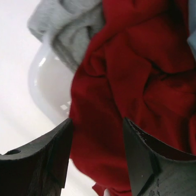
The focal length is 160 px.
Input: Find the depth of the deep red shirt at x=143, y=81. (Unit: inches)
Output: I'd say 5.7 inches.
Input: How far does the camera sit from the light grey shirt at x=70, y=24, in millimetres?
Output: The light grey shirt at x=70, y=24 sits about 141 millimetres away.
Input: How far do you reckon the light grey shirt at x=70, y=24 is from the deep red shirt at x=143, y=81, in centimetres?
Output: Just about 8.3 centimetres.
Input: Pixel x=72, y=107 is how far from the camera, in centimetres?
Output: Maybe 15.3 centimetres.
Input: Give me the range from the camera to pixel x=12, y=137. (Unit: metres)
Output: Approximately 0.336 metres.
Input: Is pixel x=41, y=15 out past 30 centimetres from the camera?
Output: nope
